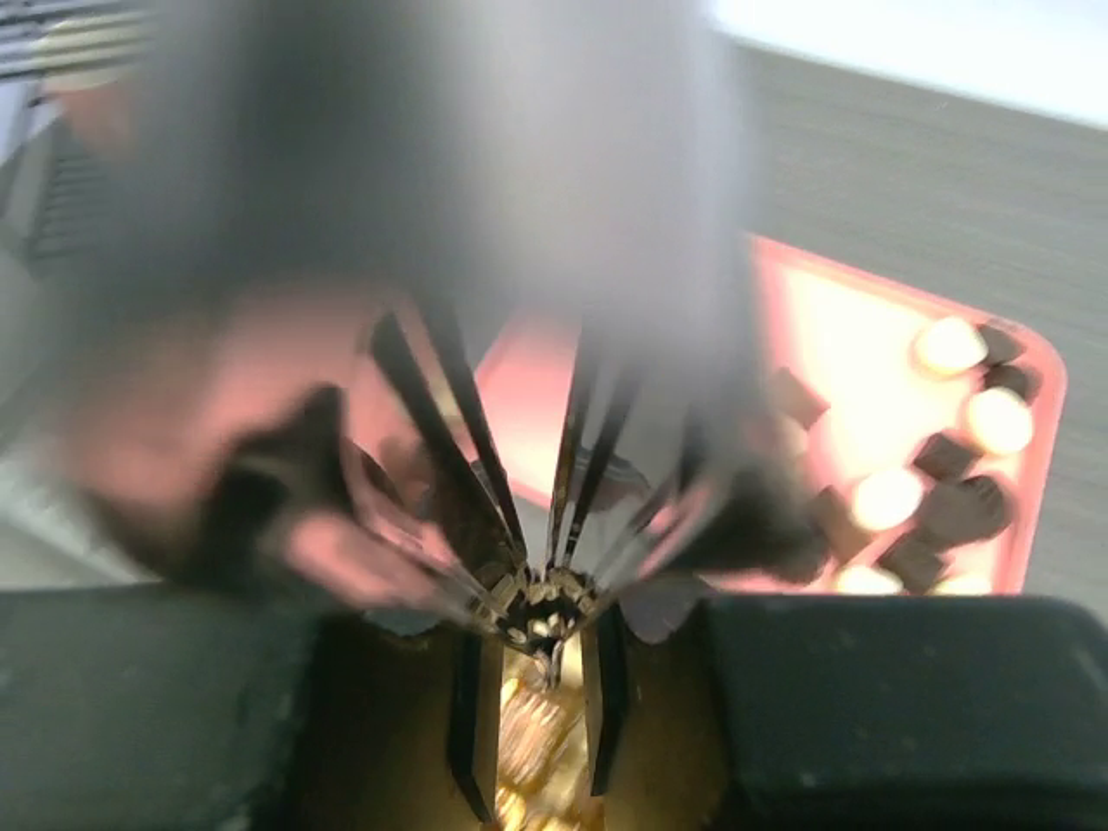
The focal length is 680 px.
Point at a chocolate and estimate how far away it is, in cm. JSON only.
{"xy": [944, 457], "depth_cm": 36.1}
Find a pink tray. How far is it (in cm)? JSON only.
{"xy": [843, 328], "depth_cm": 41.7}
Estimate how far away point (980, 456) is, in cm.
36.2
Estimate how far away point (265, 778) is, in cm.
3.0
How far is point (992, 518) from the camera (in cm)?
34.2
